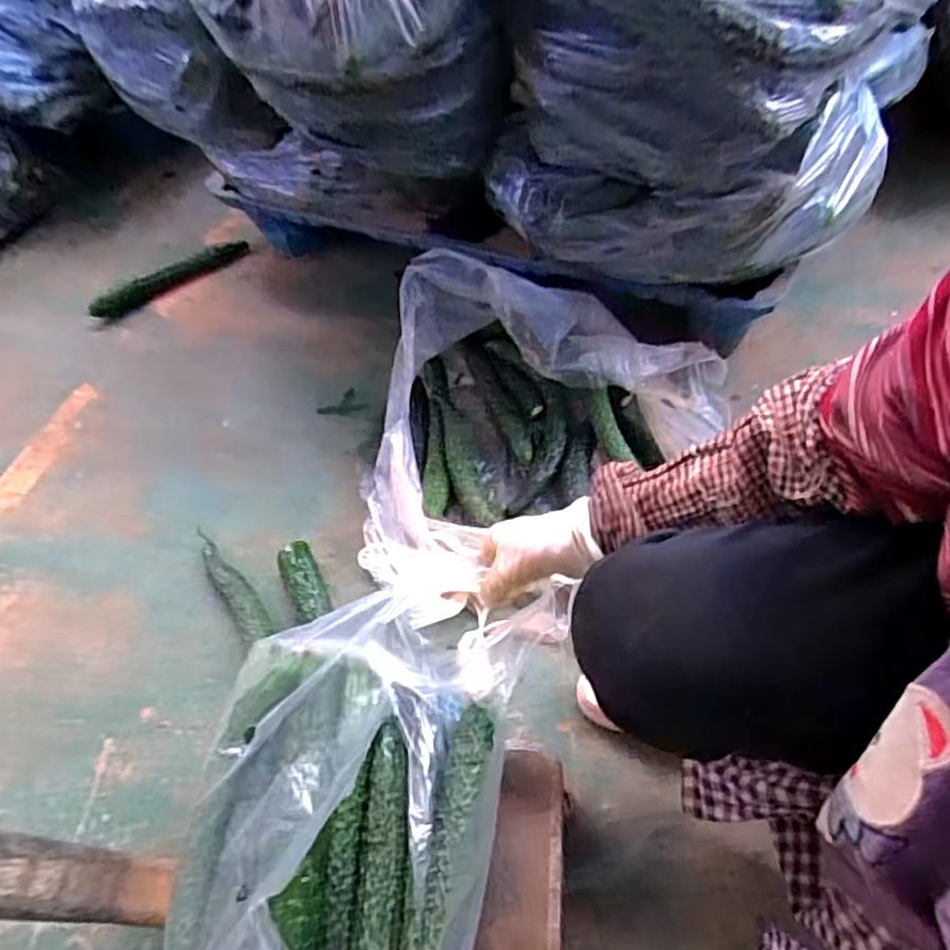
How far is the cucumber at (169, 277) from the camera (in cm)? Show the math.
Edge pixels: (89, 317), (246, 241)
Real span ~ 33.5 cm
Span in the image = sqrt((246 - 89)**2 + (317 - 241)**2) = 174 px
Focal length ~ 640 px
Distance from the camera = focal length * real span / span in the image = 640 * 33.5 / 174 = 123.2 cm
